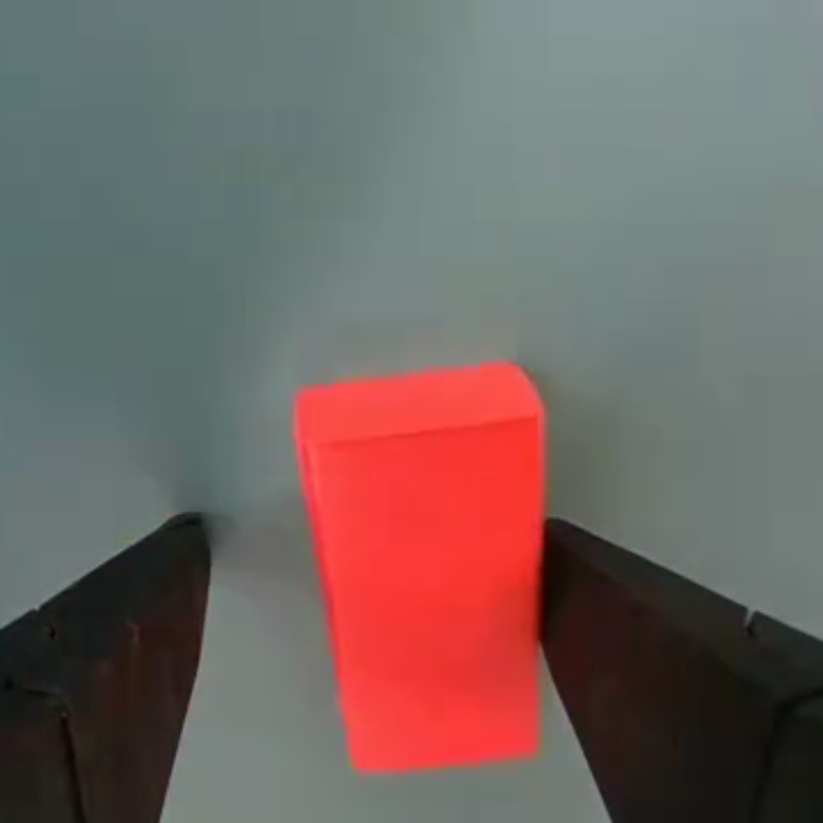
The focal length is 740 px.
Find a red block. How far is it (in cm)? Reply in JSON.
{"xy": [419, 561], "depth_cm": 9.2}
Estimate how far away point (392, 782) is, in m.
0.136
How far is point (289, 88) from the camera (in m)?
0.082
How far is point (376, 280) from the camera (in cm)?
9.3
